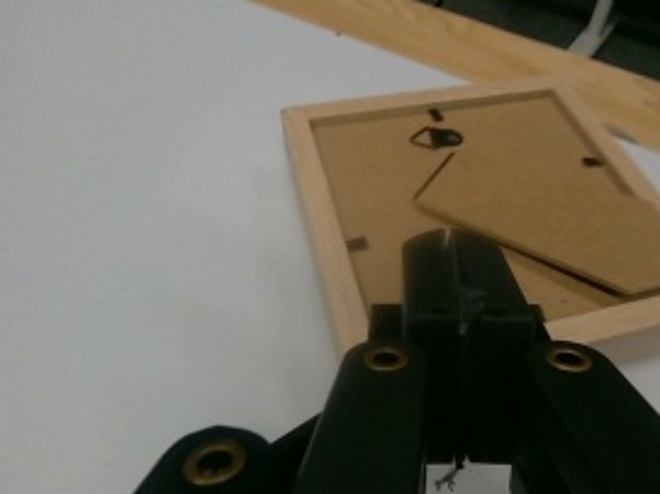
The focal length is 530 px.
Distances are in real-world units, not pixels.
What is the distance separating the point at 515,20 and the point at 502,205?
5.134 feet

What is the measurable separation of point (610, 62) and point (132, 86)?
4.850 ft

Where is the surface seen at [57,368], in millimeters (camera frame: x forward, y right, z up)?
(174, -83, -38)

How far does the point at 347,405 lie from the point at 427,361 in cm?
1.8

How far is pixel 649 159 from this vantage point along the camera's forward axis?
8.94 inches

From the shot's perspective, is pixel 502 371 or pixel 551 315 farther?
pixel 551 315

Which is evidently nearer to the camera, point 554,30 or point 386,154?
point 386,154

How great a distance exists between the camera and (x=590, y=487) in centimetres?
5.1

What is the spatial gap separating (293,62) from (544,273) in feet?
0.603

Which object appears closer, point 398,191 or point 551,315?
point 551,315

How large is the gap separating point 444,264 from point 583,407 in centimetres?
3.7

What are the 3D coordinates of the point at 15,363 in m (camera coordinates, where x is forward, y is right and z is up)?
(0.176, -0.096, -0.036)

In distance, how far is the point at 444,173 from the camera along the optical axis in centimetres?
18.2

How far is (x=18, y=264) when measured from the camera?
0.201 m

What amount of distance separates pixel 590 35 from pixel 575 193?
1.494 m

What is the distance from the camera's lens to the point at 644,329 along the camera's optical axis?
5.49 inches

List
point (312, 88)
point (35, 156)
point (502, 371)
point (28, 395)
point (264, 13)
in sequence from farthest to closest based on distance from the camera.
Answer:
1. point (264, 13)
2. point (312, 88)
3. point (35, 156)
4. point (28, 395)
5. point (502, 371)

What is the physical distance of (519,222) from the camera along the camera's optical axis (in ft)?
0.542

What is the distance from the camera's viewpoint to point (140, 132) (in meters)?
0.246

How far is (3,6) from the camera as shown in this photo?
1.049ft

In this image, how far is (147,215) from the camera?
0.703 feet

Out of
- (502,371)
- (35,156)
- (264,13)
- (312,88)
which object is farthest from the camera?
(264,13)

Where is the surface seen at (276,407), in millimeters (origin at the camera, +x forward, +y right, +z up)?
(162, -16, -49)
